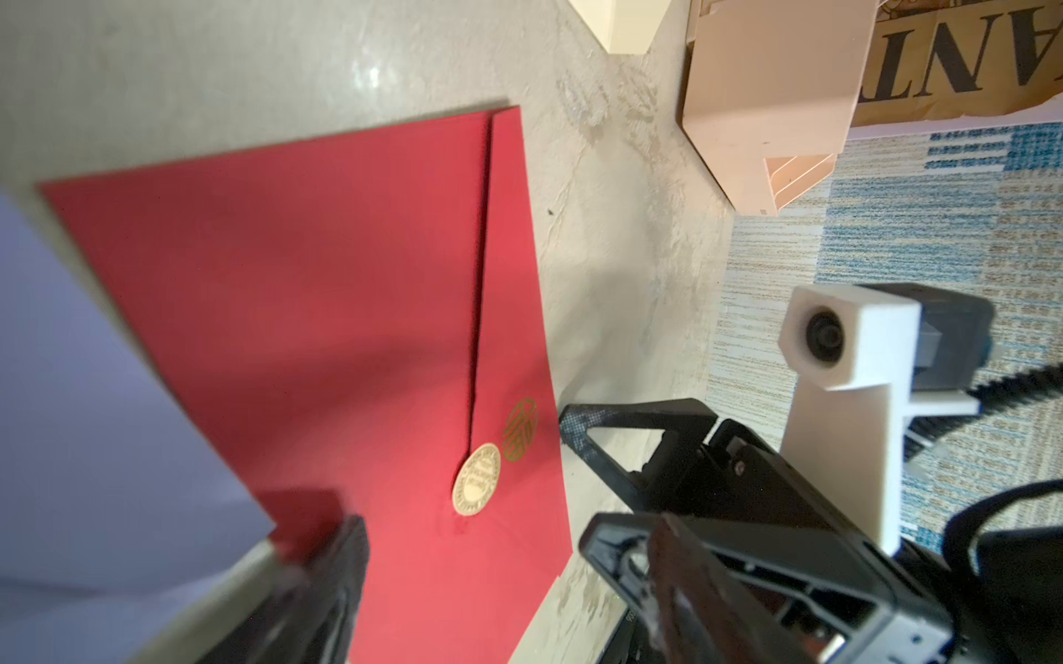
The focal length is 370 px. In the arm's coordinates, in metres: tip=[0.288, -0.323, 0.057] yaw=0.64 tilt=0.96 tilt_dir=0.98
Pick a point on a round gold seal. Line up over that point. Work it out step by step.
Round gold seal: at (476, 487)
Where the gripper would land: (422, 481)
Offset right in the picture ≈ 0.024 m
Offset up in the picture ≈ -0.014 m
Picture right, in the arm's axes = (cos(yaw), sin(yaw)) = (cos(0.64), sin(0.64)) = (0.802, 0.597)
Picture up, in the arm's axes = (-sin(yaw), cos(yaw)) = (-0.597, 0.802)
Move = offset right × picture right + offset up × picture up = 0.024 × (0.802, 0.597) + (-0.014) × (-0.597, 0.802) = (0.028, 0.003) m
Goal = tip + move = (0.288, -0.323) + (0.028, 0.003) = (0.316, -0.320) m
Length of the move = √(0.028² + 0.003²) = 0.028 m
Lined up before the move (within 0.02 m)? 0.028 ≥ 0.02, so no
